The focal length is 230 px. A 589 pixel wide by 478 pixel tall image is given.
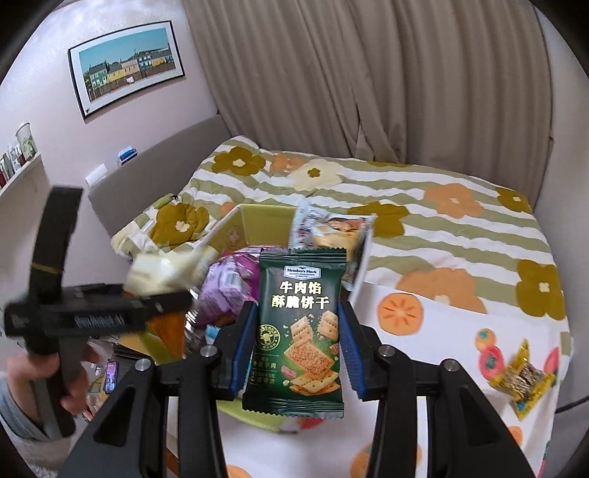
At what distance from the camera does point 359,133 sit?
1.054 metres

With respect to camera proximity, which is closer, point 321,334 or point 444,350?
point 321,334

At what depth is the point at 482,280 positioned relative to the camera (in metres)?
0.470

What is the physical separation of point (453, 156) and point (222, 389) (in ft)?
4.227

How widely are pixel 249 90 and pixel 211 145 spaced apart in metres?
0.415

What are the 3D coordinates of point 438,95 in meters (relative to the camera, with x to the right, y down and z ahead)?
(0.673, -0.731, 0.713)

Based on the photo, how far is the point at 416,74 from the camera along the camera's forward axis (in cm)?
70.8

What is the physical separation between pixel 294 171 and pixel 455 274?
0.842m

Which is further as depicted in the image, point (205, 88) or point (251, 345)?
point (205, 88)

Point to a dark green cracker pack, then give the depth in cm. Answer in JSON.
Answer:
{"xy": [300, 327], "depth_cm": 10.6}

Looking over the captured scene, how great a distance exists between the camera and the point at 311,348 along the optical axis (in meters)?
0.100

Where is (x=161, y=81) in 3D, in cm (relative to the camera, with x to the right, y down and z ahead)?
(-77.6, -97.6, 85.4)

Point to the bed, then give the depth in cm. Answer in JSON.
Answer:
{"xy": [460, 235], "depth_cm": 60.6}

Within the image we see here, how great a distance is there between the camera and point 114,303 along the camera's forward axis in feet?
0.393

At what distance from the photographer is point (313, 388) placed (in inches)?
3.60

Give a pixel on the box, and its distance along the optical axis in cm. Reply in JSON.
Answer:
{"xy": [258, 224], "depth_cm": 39.9}

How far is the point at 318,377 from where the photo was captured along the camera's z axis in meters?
0.094

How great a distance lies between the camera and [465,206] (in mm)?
690

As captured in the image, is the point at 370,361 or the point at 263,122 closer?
the point at 370,361

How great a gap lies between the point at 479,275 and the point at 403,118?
0.838 metres
